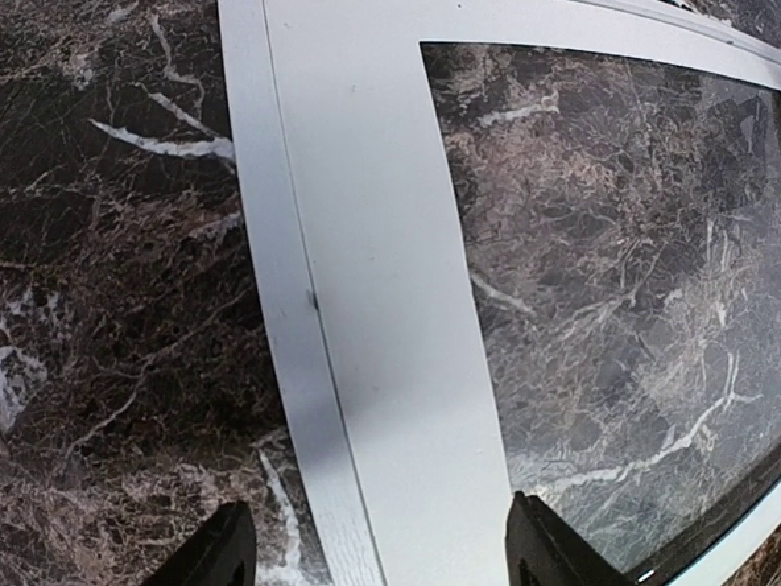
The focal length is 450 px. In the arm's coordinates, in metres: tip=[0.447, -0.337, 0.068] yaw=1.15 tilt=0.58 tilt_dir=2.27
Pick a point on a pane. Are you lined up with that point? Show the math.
Pane: pixel (629, 189)
Going straight down, the gripper lands at: (340, 467)
Error right in the picture ≈ 0.132 m
Error up in the picture ≈ 0.103 m
Picture right, in the arm's axes = (cos(yaw), sin(yaw)) = (cos(1.15), sin(1.15)) = (0.408, 0.913)
Picture up, in the arm's axes = (-sin(yaw), cos(yaw)) = (-0.913, 0.408)
Move = error right · picture right + error up · picture up = 0.132 · (0.408, 0.913) + 0.103 · (-0.913, 0.408) = (-0.040, 0.163) m
Target = tip + move = (0.447, -0.337) + (-0.040, 0.163) = (0.407, -0.174) m
Distance to move = √((-0.040)² + 0.163²) = 0.168 m
Lined up (within 0.02 m)? 0.168 ≥ 0.02, so no
